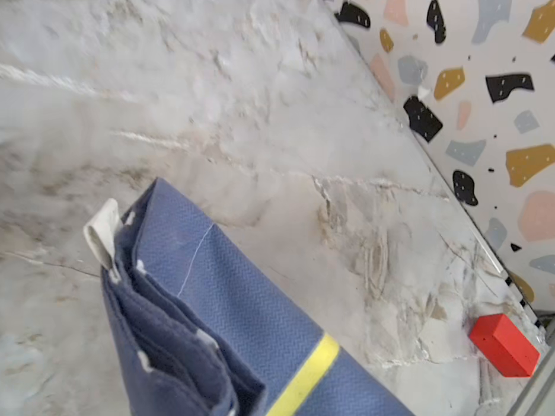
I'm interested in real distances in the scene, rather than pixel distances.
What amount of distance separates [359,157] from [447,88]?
0.148 m

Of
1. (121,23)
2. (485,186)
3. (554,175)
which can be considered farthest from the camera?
(485,186)

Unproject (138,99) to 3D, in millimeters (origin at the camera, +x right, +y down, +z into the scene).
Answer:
(-121, -86, 344)

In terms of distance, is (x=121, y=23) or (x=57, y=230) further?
(x=121, y=23)

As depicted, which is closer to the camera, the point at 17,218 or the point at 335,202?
the point at 17,218

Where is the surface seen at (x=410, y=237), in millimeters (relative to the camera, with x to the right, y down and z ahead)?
(135, 32, 433)

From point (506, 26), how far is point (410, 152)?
0.135 metres

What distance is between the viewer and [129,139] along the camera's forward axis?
32.8 cm

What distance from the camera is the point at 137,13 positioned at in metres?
0.373

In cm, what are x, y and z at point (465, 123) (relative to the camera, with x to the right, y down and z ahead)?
(21.1, -8.6, 50.5)

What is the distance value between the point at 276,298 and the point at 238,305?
0.016m

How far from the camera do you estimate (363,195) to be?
42.3 cm

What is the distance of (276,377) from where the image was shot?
0.158m

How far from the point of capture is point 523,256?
519 millimetres

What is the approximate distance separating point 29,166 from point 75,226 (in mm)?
54

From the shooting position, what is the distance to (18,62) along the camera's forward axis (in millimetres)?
306

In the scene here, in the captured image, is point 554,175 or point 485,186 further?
point 485,186

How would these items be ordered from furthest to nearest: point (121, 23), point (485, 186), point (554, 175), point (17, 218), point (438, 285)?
point (485, 186), point (554, 175), point (438, 285), point (121, 23), point (17, 218)

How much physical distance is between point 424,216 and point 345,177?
0.331 feet

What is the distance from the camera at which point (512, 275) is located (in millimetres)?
538

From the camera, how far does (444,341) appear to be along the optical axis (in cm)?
40.9

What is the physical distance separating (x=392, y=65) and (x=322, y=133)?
166 mm

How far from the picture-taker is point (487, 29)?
0.459 metres
